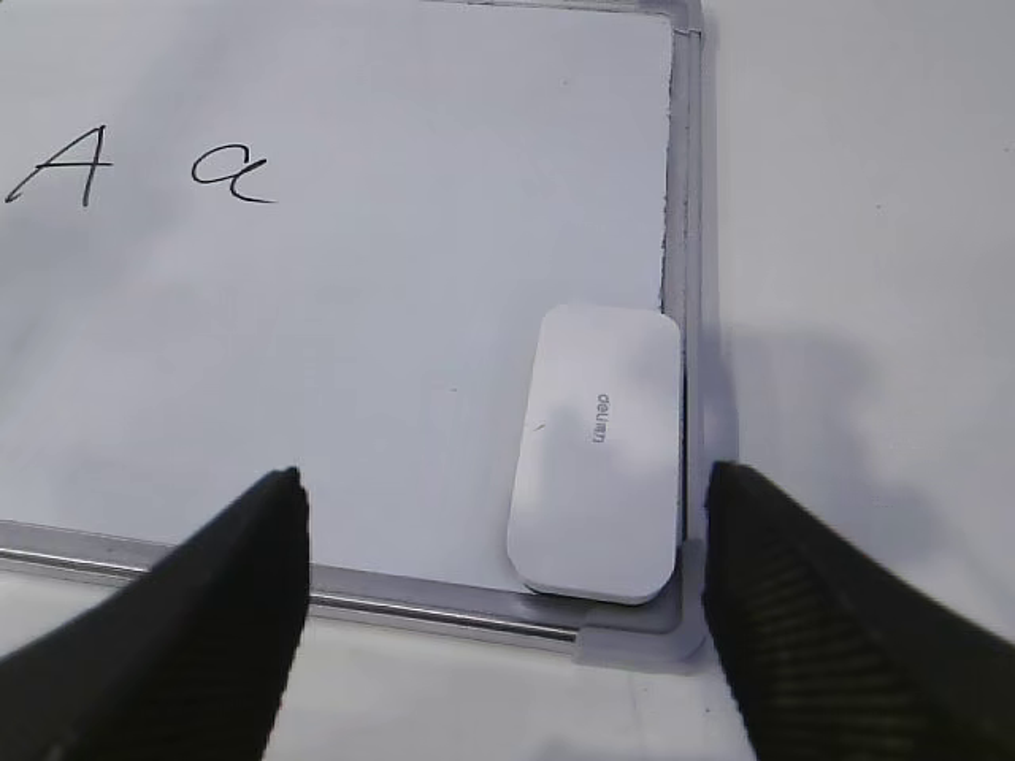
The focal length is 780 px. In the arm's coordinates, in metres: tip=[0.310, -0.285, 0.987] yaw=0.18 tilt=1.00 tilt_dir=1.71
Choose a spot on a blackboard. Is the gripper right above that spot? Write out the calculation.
Blackboard: pixel (395, 319)
Where the gripper would land: (464, 714)
Offset right in the picture ≈ -0.037 m
Offset up in the picture ≈ 0.180 m
Picture right, in the arm's axes = (cos(yaw), sin(yaw)) = (cos(0.18), sin(0.18)) = (0.984, 0.179)
Picture up, in the arm's axes = (-sin(yaw), cos(yaw)) = (-0.179, 0.984)
Move = offset right × picture right + offset up × picture up = -0.037 × (0.984, 0.179) + 0.180 × (-0.179, 0.984) = (-0.069, 0.170) m
Target = tip + move = (0.310, -0.285) + (-0.069, 0.170) = (0.241, -0.115) m
Distance to move = √((-0.069)² + 0.170²) = 0.183 m
Lined up (within 0.02 m)? 0.183 ≥ 0.02, so no
